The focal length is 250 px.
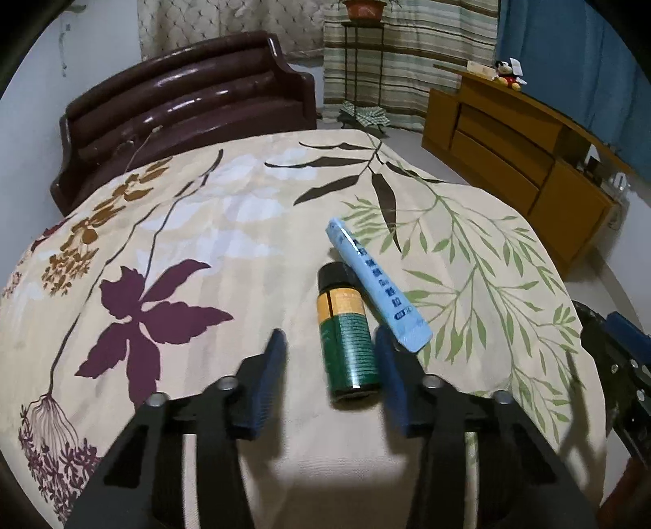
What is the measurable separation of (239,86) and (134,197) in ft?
5.912

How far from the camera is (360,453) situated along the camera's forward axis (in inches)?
3.54

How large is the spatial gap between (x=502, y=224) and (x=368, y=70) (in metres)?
1.967

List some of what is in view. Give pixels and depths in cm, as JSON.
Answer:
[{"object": "small green-and-orange cylindrical bottle", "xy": [349, 342], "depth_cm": 10.4}]

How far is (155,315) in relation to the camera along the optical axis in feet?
0.428

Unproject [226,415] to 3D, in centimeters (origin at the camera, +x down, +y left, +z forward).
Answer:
(4.3, 3.1, 6.3)

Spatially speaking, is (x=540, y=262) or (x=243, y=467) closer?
(x=243, y=467)

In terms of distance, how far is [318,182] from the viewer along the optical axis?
0.237 meters

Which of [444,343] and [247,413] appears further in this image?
[444,343]

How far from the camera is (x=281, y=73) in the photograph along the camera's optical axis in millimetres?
1413

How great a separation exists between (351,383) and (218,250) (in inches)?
5.00

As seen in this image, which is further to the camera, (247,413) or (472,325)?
(472,325)

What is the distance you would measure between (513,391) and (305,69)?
2.452 m

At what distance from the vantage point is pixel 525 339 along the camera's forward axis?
0.116 meters

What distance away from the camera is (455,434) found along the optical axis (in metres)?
0.051

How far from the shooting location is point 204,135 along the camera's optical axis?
1179mm

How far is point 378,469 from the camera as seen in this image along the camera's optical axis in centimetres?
8.4

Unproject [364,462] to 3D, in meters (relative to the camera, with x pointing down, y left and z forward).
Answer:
(0.084, -0.016, 0.087)
